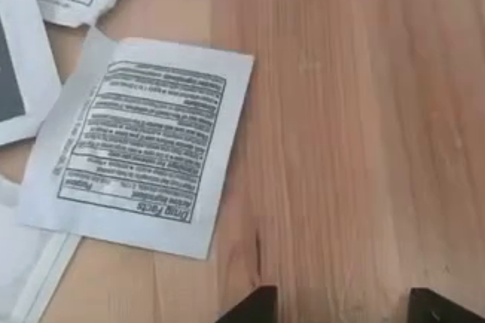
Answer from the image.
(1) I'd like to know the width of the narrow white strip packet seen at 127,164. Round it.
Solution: 5 centimetres
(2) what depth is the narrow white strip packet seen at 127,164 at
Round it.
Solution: 12 centimetres
